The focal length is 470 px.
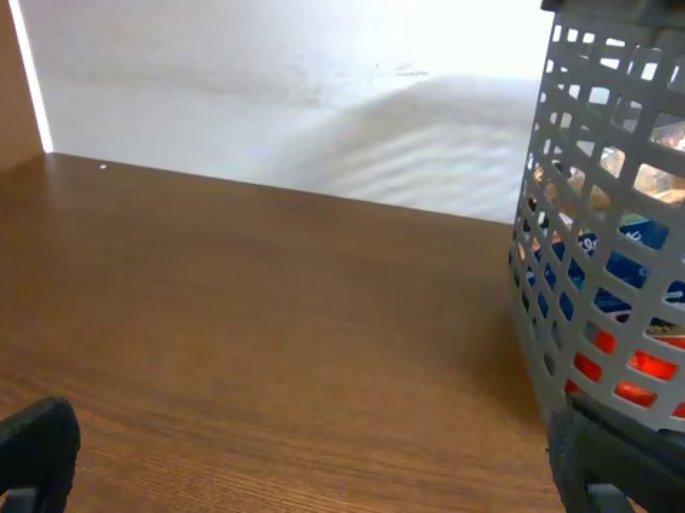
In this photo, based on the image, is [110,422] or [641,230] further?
[110,422]

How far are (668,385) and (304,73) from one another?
19.43 inches

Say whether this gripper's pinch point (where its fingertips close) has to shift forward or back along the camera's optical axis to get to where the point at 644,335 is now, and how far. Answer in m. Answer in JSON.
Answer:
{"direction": "forward", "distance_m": 0.141}

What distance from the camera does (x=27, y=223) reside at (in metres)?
0.50

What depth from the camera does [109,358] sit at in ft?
1.11

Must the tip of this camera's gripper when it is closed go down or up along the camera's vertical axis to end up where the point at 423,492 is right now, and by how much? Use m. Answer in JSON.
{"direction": "down", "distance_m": 0.107}

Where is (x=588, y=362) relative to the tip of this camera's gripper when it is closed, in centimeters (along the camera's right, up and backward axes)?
(15.0, -2.9, -18.2)

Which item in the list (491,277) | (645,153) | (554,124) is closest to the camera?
(645,153)

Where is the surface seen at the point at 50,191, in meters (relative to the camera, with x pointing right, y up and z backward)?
(-0.370, 0.082, -0.573)

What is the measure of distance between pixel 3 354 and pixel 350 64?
0.46 m

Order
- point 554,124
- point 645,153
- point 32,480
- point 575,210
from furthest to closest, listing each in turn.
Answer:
point 554,124 > point 575,210 > point 645,153 > point 32,480

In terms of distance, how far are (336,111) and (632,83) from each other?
0.41 metres

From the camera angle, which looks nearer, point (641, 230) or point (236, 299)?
point (641, 230)

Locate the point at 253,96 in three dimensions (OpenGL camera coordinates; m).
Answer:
(-0.116, 0.209, -0.600)

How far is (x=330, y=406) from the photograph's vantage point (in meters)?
0.32

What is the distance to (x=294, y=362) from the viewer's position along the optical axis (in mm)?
358

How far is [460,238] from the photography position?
0.57 meters

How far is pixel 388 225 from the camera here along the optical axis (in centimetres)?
58.5

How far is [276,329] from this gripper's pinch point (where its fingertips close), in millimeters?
300

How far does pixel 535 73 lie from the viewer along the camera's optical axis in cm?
52.9

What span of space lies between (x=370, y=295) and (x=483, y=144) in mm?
264

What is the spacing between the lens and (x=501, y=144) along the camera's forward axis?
1.887 ft

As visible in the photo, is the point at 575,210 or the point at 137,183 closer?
the point at 575,210

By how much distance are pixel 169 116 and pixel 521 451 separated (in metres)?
0.58

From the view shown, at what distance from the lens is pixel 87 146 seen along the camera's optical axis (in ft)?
2.23

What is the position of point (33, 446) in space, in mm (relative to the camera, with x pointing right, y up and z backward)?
(-52, -32, -75)

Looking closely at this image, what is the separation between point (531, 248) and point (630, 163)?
14.9 centimetres
